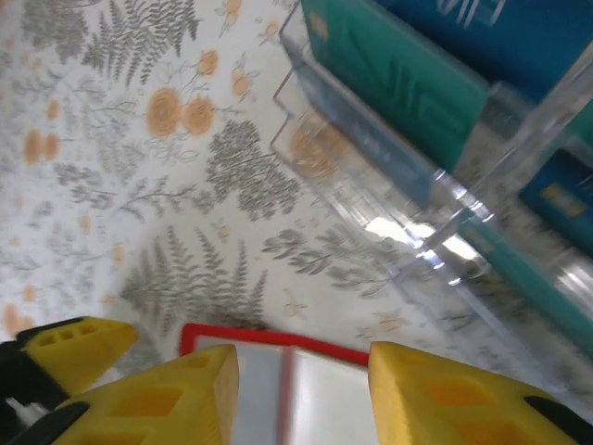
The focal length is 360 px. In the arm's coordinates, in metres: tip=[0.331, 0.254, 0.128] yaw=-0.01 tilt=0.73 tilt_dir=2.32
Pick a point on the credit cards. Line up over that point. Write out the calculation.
Credit cards: at (397, 64)
Where the gripper would land: (415, 299)
Offset right in the image ~ 0.019 m (measured parallel to the ground, though from here the point appears left of the landing spot)
Offset up in the image ~ 0.086 m
Image right, in the arm's axes = (cos(yaw), sin(yaw)) = (cos(-0.01), sin(-0.01)) = (1.000, -0.010)
Image up, in the arm's axes = (-sin(yaw), cos(yaw)) = (0.010, 1.000)
Move = offset right * image right + offset up * image up = 0.019 * (1.000, -0.010) + 0.086 * (0.010, 1.000) = (0.020, 0.086) m
Target = tip + move = (0.331, 0.254) + (0.020, 0.086) = (0.351, 0.340) m
Distance to move = sqrt(0.020**2 + 0.086**2) = 0.088 m
Lined up before the move (within 0.02 m)? 0.088 >= 0.02, so no
